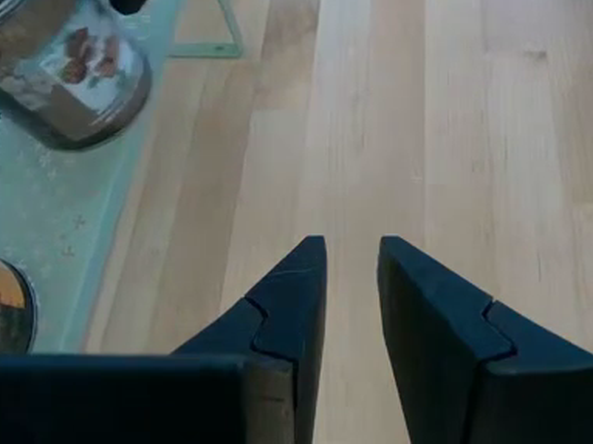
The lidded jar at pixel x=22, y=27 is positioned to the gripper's left.
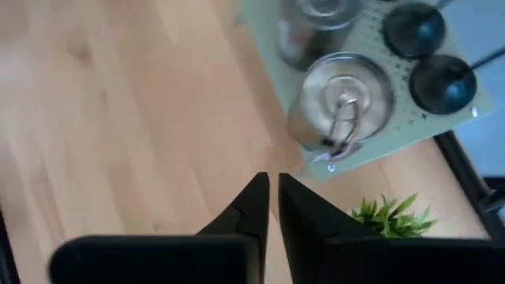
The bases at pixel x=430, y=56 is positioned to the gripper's right.
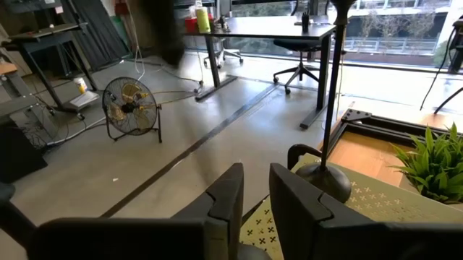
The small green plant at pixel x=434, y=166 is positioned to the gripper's right.
